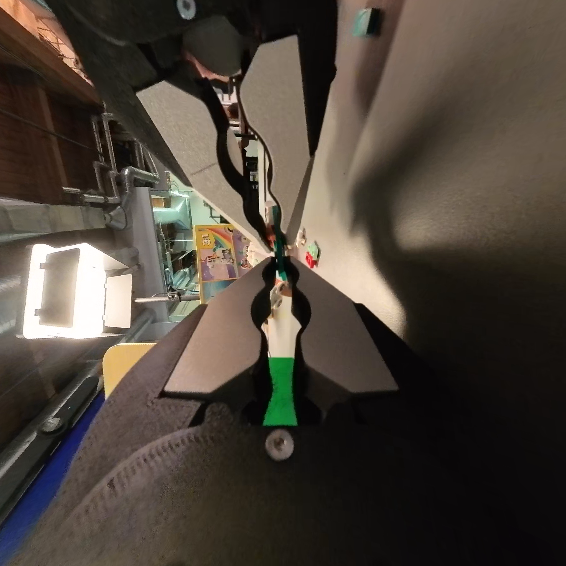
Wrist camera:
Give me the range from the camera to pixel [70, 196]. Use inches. 134 in.
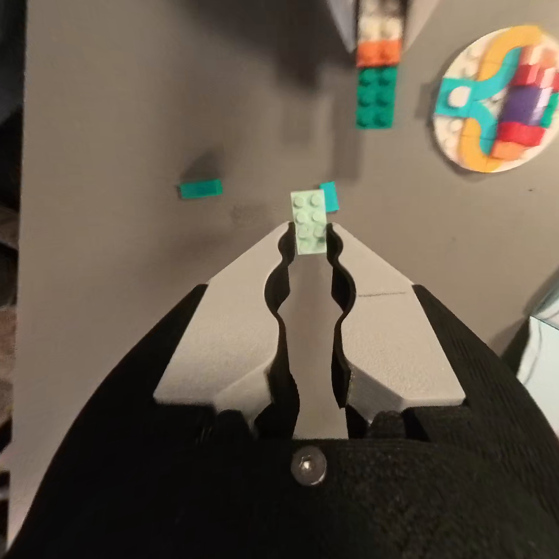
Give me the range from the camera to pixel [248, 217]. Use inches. 7 in.
